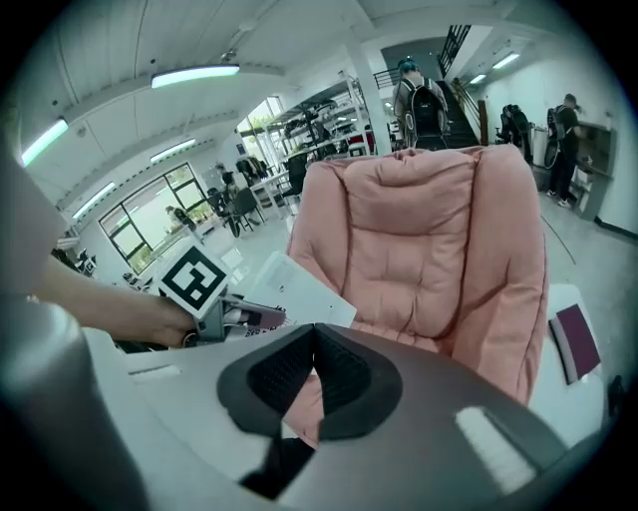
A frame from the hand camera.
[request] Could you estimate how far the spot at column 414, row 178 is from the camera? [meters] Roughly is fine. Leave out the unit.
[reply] 0.32
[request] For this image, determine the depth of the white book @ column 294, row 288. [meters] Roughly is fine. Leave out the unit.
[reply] 0.26
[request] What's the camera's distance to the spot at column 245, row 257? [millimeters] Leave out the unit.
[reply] 2267
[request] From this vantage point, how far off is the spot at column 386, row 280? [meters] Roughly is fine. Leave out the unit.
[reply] 0.44
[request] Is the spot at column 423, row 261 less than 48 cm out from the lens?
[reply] Yes.
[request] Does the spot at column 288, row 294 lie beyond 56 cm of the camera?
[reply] No.
